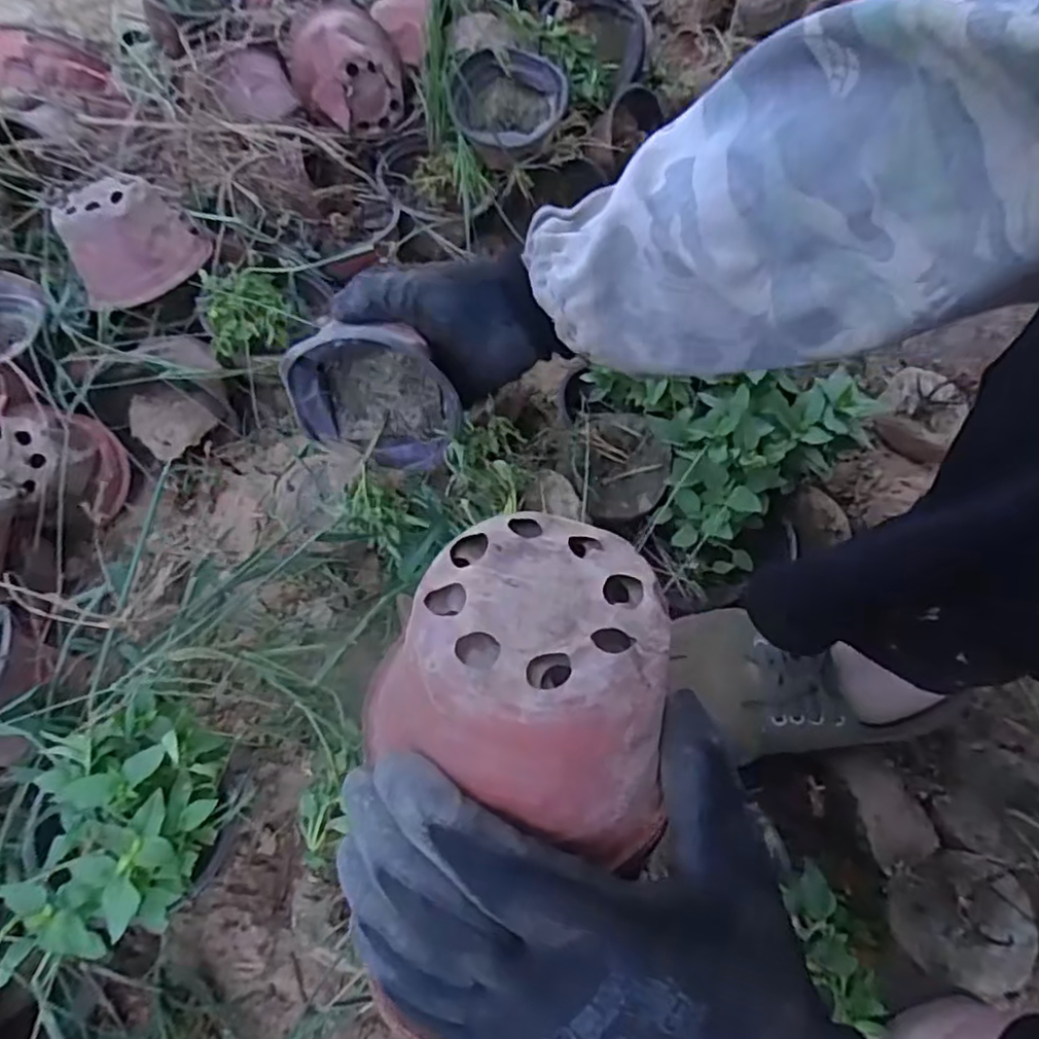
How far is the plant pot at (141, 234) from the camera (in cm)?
56.2
